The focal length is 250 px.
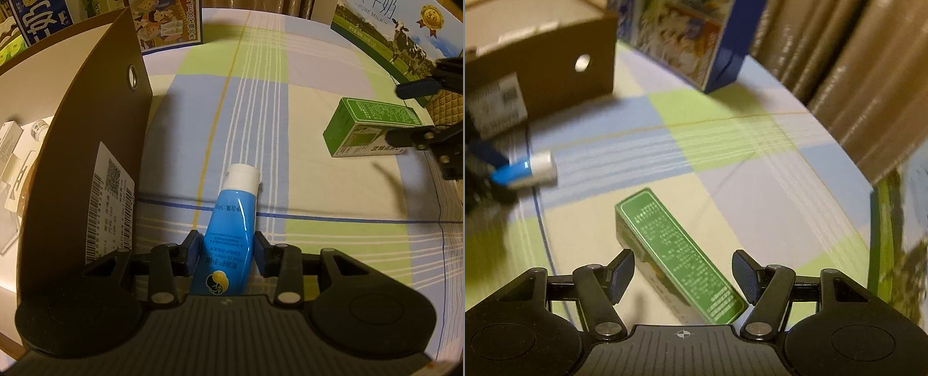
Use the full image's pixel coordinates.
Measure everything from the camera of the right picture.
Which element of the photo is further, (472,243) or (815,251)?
(815,251)

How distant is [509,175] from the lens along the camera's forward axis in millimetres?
193

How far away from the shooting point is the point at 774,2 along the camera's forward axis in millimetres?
1242

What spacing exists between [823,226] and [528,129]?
377mm

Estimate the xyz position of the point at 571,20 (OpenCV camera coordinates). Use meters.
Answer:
(-0.208, -0.287, 0.328)

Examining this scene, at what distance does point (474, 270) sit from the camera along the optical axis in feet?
0.499

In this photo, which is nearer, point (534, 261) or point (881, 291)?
point (534, 261)

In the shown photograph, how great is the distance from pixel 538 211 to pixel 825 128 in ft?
4.763

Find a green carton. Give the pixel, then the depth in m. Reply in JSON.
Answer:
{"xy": [680, 255], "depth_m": 0.161}

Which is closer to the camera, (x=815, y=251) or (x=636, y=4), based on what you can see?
(x=815, y=251)

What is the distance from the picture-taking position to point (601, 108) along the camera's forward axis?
0.992ft

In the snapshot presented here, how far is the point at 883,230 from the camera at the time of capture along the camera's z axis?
10.90 inches

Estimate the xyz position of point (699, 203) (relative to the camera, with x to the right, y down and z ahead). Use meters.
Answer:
(0.003, 0.015, 0.258)

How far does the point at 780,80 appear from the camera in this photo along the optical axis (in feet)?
4.678

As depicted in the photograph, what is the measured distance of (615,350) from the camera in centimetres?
4.7

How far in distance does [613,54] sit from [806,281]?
31.0 cm

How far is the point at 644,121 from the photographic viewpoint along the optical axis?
0.307m

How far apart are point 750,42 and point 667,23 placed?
0.430 ft
